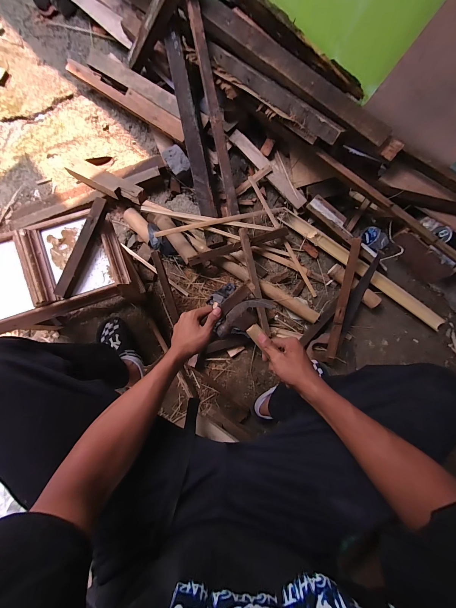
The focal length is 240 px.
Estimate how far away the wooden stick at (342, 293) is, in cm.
77.9
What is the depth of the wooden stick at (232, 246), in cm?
81.2
